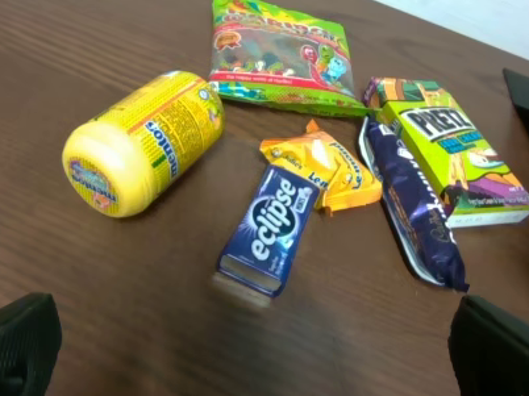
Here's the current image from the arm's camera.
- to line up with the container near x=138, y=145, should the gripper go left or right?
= left
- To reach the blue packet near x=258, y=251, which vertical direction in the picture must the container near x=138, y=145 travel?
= down
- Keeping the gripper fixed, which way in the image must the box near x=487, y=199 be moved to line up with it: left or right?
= left
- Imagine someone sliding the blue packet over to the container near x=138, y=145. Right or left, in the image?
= left
